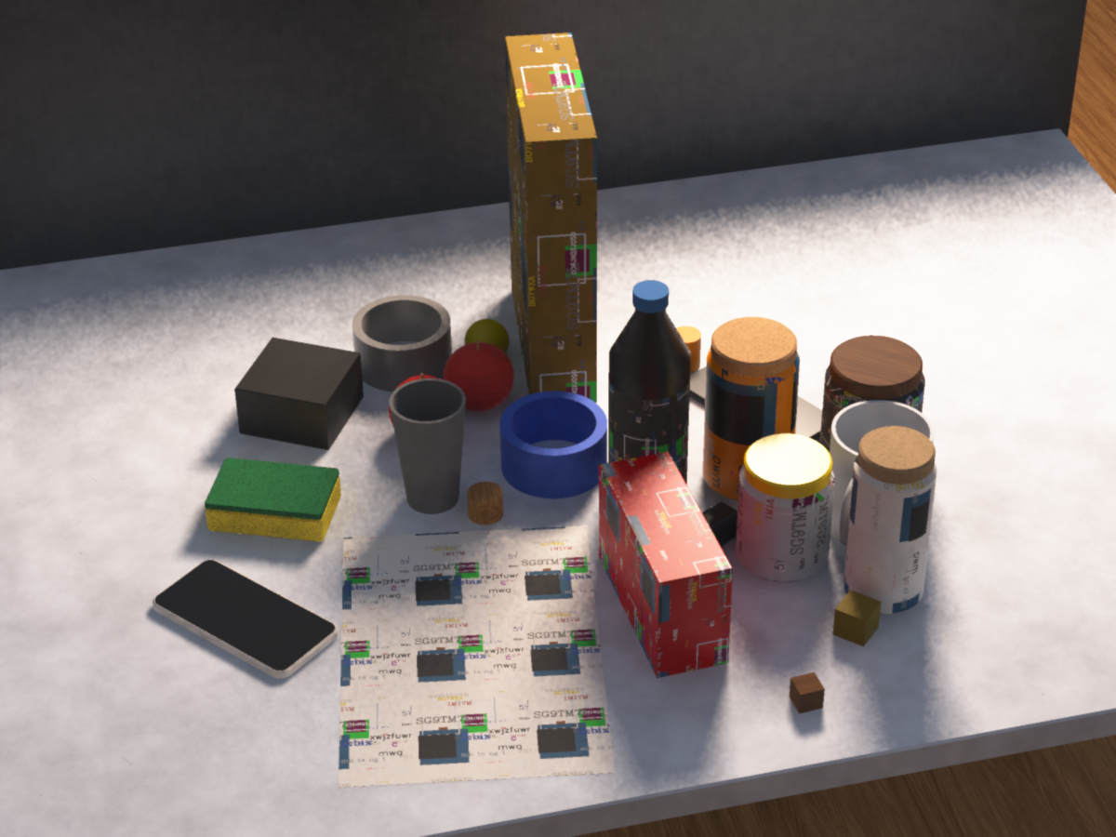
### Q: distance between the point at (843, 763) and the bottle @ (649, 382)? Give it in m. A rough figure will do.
They're about 0.4 m apart.

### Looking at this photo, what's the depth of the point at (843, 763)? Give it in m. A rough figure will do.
1.7 m.

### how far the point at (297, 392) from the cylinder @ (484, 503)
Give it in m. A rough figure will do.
It's about 0.2 m.

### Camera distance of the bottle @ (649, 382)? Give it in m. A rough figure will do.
1.9 m or so.

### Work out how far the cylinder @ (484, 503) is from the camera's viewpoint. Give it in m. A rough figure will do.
Roughly 1.9 m.

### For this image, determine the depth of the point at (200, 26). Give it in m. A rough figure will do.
Roughly 2.2 m.

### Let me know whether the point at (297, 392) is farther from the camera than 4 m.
no

